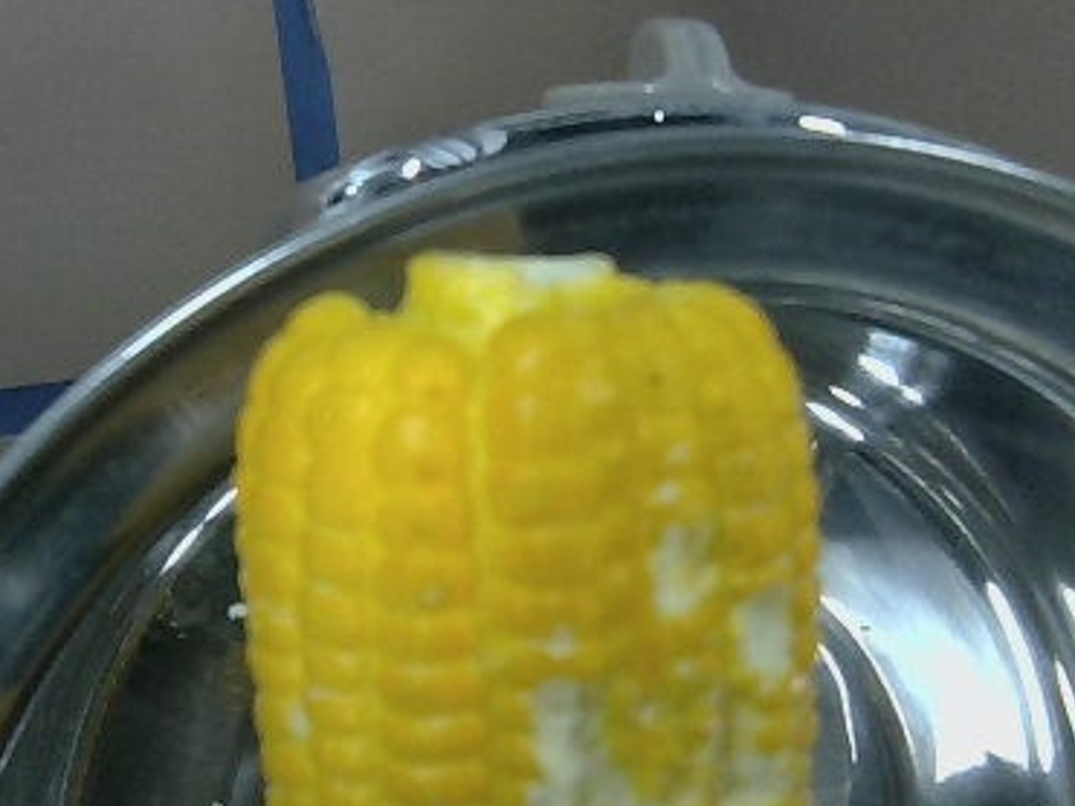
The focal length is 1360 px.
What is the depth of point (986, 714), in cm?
25.9
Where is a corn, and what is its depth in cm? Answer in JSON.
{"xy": [531, 494], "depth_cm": 10.4}
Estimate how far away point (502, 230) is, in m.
0.166
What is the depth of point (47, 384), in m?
0.296
